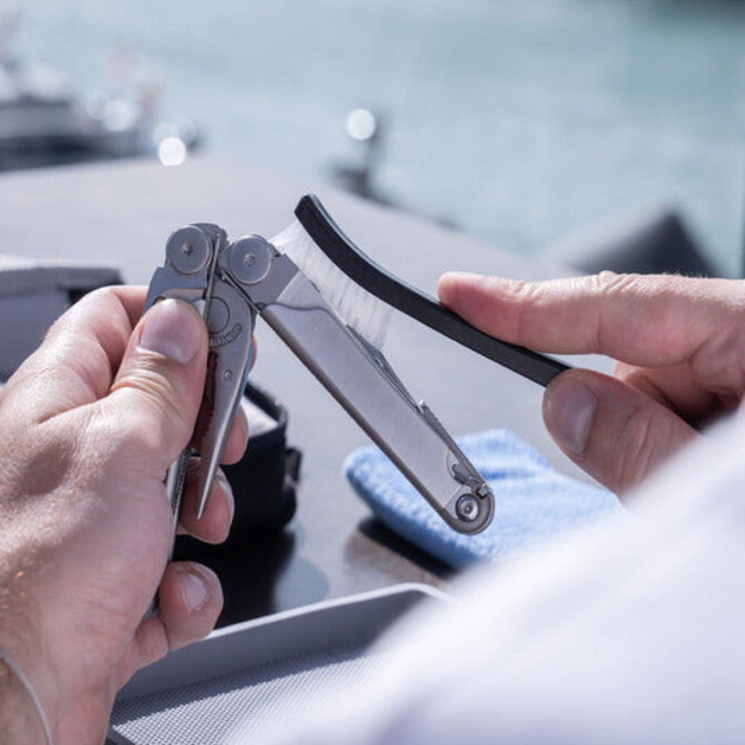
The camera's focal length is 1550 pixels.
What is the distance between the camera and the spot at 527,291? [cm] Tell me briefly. 49.1 cm, roughly.
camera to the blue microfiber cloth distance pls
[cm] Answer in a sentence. I'd say 59.1 cm.
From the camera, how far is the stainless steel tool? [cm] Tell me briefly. Somewhere near 43.4 cm.
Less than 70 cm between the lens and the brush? yes
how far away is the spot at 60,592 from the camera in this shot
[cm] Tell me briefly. 40.7 cm from the camera.
